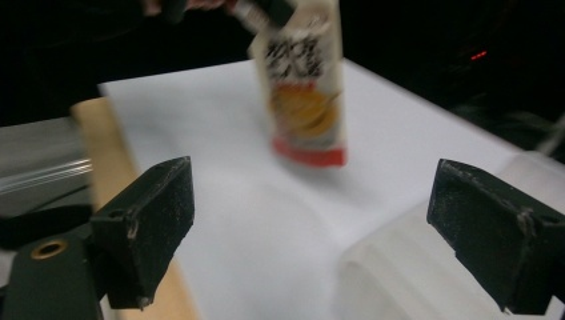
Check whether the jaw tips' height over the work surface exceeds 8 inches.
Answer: no
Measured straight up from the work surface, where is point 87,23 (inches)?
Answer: 6.0
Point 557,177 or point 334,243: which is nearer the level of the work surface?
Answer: point 334,243
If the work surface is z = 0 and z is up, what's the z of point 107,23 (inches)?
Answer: 6.0
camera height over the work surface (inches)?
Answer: 9.6
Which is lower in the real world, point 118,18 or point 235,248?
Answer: point 235,248
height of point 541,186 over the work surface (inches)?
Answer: 2.7
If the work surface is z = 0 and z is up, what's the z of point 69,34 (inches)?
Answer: 5.5
